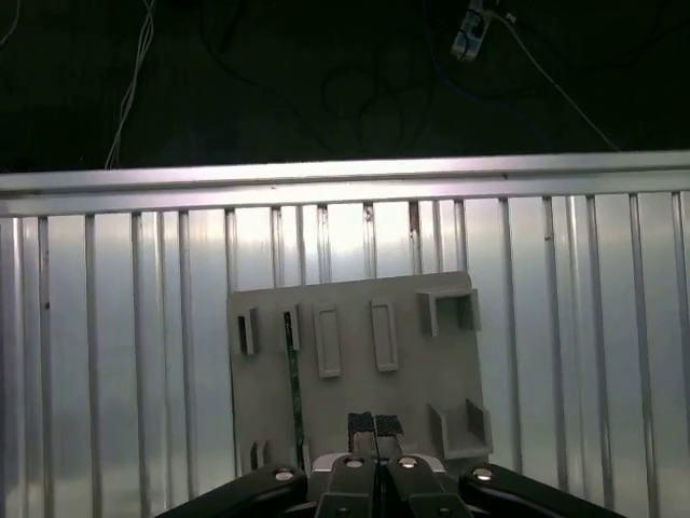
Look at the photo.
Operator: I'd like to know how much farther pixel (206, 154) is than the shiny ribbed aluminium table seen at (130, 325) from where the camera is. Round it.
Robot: 83 cm
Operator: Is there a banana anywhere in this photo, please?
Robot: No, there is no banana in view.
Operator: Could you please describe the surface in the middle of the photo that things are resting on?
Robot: It is a shiny, silvery metal surface with long parallel grooves.
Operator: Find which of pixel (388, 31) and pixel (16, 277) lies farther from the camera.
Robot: pixel (388, 31)
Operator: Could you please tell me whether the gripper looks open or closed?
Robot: Closed, or very nearly so
